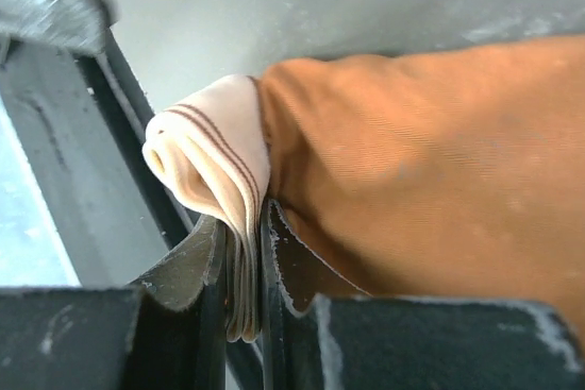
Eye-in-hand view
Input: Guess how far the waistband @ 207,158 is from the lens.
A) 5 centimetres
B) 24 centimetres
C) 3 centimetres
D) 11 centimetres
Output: D
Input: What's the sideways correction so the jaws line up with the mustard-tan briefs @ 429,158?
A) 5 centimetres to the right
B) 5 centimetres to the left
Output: A
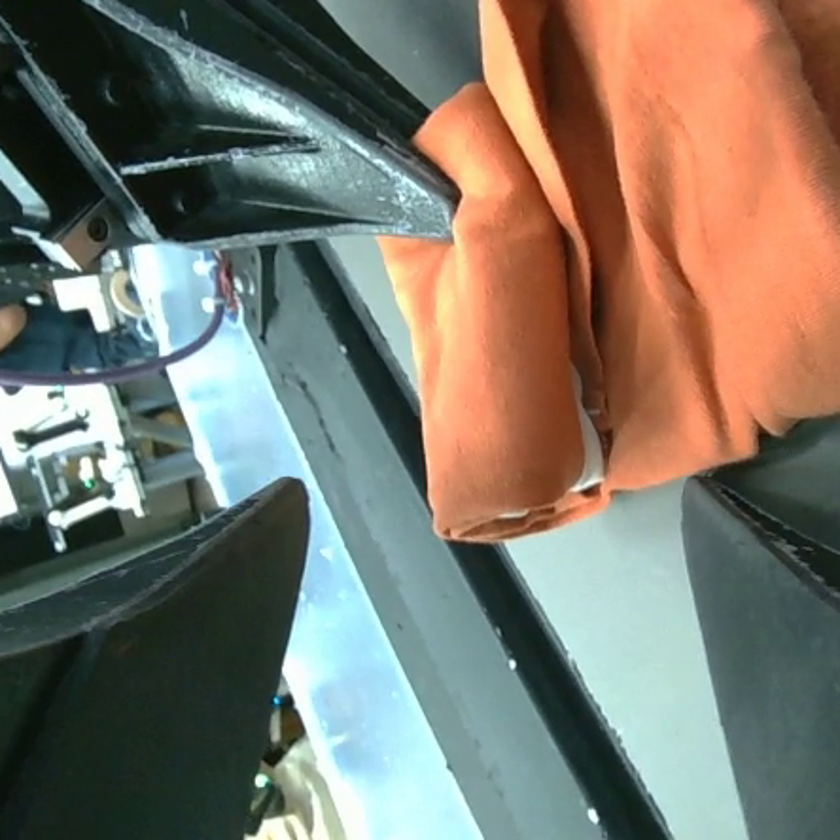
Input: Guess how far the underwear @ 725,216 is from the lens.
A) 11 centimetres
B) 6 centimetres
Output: A
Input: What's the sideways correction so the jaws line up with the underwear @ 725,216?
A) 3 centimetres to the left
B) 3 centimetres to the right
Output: B
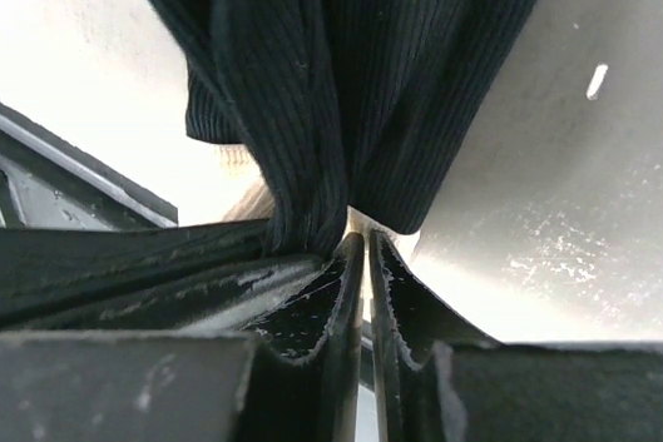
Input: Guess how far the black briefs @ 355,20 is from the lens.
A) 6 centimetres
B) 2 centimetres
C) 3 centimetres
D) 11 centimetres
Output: D
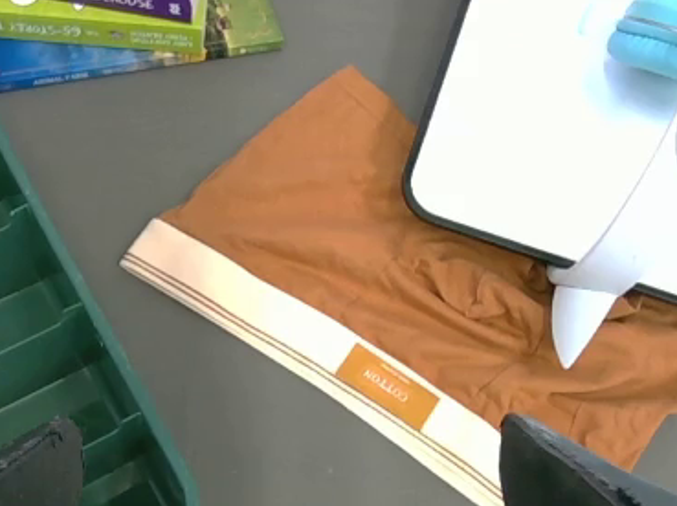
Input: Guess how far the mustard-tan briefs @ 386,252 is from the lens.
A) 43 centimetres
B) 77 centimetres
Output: A
